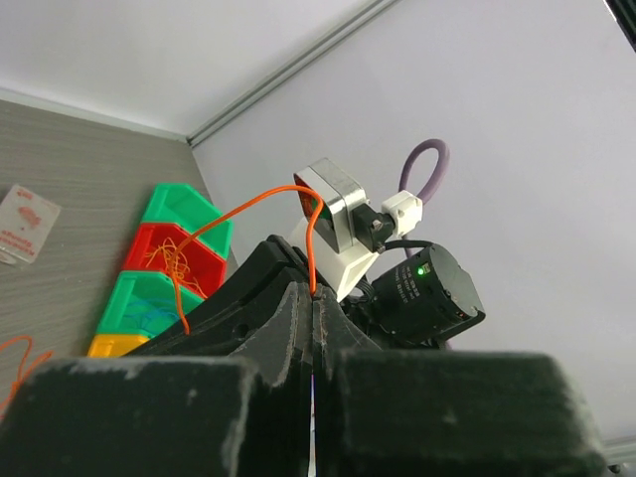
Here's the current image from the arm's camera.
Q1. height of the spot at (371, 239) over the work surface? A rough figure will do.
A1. Around 521 millimetres.

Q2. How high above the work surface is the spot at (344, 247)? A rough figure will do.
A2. Around 504 millimetres.

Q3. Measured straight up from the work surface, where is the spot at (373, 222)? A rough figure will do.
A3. Around 528 millimetres.

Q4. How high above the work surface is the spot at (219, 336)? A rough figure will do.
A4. Around 431 millimetres.

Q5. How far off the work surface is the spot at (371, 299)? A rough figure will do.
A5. Around 486 millimetres.

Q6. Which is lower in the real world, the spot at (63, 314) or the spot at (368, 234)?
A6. The spot at (63, 314).

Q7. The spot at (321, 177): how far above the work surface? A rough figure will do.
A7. Around 513 millimetres.

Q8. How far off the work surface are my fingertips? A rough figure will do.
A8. Around 512 millimetres.

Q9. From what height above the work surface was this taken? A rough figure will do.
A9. Around 581 millimetres.

